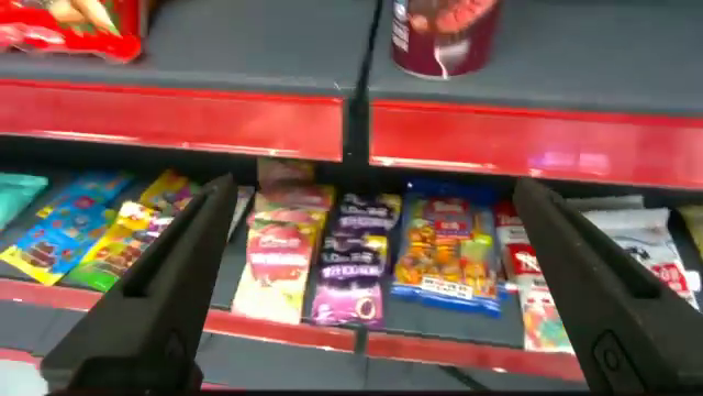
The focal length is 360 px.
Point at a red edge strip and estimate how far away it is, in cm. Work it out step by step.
Location: (240, 122)
Endpoints: (168, 148), (173, 90)
Span in the image = sqrt((173 - 168)^2 + (148 - 90)^2) = 58 px
Physical span ≈ 3.9 cm
Depth = focal length * physical span / span in the image = 360 * 3.9 / 58 = 24.2 cm
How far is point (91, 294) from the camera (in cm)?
58.1
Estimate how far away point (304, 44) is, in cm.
25.8
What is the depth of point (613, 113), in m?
0.201
